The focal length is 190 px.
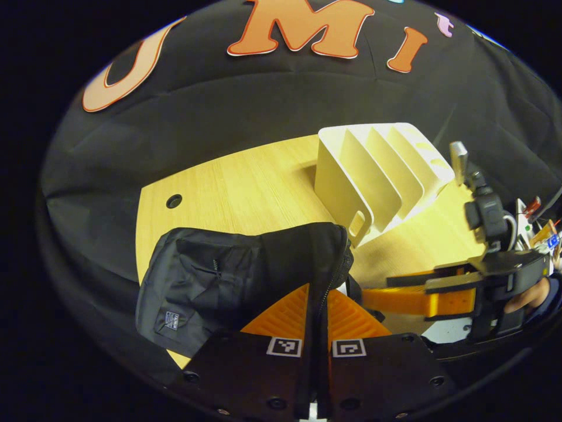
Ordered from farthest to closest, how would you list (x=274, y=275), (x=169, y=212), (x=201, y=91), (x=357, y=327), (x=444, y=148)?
1. (x=444, y=148)
2. (x=169, y=212)
3. (x=201, y=91)
4. (x=274, y=275)
5. (x=357, y=327)

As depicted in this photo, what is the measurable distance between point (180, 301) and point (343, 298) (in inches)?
11.95

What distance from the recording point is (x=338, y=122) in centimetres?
64.7

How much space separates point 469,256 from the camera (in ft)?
1.084

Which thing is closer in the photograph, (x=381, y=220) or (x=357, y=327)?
(x=357, y=327)

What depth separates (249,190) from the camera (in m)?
0.530

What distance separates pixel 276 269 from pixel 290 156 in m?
0.457

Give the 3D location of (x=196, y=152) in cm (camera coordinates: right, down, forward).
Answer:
(-29.3, -22.3, 56.6)

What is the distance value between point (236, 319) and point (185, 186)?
48.8 cm

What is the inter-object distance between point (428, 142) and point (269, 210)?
21.52 inches

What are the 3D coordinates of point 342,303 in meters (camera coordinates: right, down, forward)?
(0.037, 0.068, 0.103)

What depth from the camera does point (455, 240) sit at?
14.74 inches

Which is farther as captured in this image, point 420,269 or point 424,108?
point 424,108

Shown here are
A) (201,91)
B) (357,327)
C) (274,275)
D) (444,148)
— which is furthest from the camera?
(444,148)

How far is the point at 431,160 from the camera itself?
39.8 cm

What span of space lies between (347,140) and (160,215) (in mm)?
587

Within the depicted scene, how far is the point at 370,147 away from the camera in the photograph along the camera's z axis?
0.439 meters

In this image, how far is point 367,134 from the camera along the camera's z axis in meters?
0.428

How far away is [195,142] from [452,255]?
0.872 metres

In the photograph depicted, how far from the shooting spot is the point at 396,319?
27.8cm

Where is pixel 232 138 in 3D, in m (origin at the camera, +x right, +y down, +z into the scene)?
(-0.171, -0.274, 0.574)

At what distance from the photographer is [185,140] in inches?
19.83

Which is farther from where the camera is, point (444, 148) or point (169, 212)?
point (444, 148)
